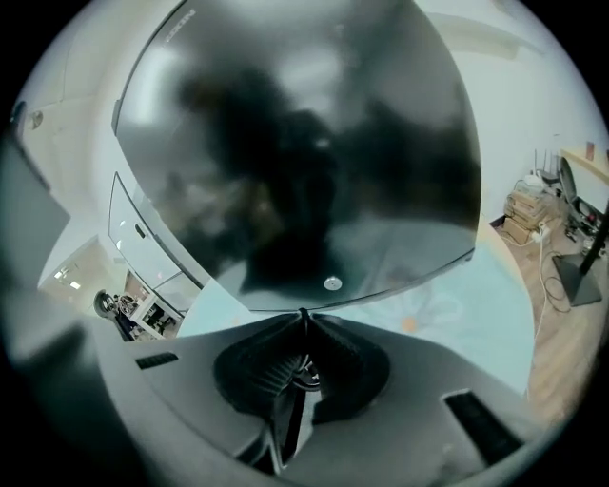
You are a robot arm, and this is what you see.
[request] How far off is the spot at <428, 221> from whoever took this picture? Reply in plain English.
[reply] About 11.2 centimetres from the camera.
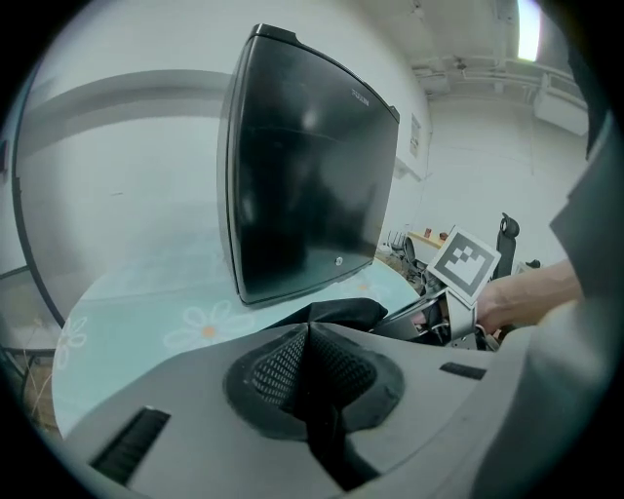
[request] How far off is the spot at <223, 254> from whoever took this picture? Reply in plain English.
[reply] About 44.7 centimetres from the camera.
